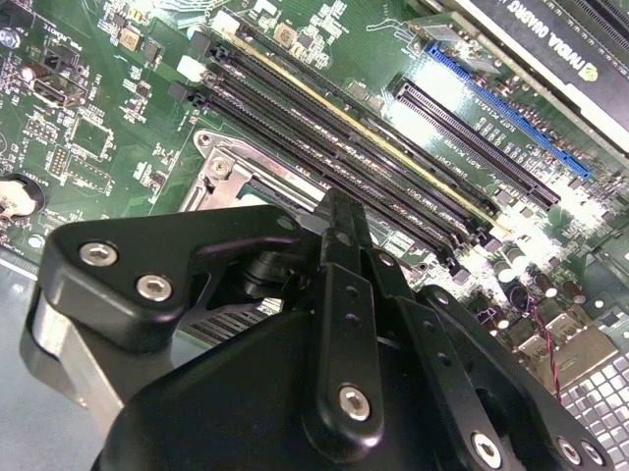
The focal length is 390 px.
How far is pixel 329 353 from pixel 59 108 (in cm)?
17.9

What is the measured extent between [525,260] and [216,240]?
0.166m

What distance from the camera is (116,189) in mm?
196

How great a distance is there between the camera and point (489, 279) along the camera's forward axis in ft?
0.690

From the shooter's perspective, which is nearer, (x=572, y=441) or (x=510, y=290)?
(x=572, y=441)

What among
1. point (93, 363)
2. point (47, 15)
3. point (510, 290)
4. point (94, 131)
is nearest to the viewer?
point (93, 363)

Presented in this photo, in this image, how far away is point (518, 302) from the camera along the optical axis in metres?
0.198

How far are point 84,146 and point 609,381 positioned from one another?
273mm

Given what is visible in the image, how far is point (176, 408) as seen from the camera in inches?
2.22

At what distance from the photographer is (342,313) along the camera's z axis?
0.083 metres

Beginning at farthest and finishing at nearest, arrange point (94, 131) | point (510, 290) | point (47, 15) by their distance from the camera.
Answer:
point (510, 290) > point (94, 131) > point (47, 15)

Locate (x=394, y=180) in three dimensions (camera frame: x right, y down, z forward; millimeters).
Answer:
(39, -25, 185)

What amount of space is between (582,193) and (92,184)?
24.1 cm

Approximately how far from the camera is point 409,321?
9.2cm

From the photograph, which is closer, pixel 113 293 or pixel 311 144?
pixel 113 293

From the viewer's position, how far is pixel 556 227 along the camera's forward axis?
0.193 m

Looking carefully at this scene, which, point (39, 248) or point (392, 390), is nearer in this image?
point (392, 390)

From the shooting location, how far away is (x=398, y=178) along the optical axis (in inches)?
7.16

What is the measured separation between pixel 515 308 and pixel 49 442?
312 millimetres

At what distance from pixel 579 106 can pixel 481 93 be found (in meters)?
0.072

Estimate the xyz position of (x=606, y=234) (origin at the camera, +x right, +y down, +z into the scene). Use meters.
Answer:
(0.148, 0.000, 0.194)

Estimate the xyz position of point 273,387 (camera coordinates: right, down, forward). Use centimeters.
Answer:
(-0.7, 2.7, 6.7)

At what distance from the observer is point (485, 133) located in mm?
173
